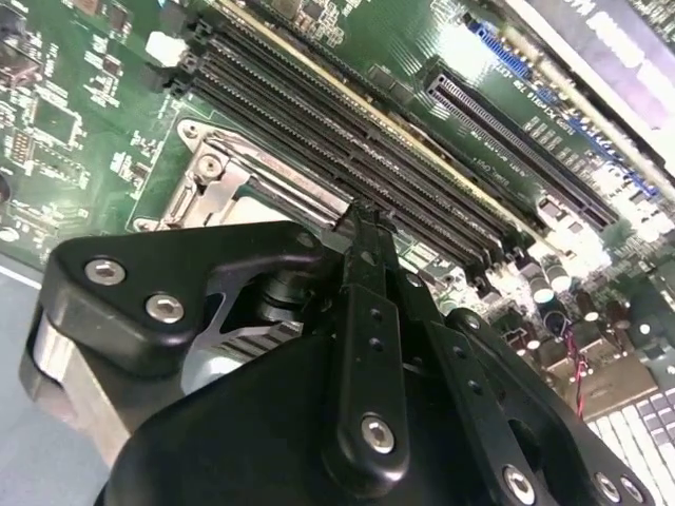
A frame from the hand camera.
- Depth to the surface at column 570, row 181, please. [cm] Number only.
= 14.5
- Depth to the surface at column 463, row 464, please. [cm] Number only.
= 6.8
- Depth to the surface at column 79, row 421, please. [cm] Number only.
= 7.2
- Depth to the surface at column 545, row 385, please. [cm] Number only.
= 10.1
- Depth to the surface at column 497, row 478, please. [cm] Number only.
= 6.2
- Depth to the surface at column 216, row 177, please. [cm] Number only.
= 16.2
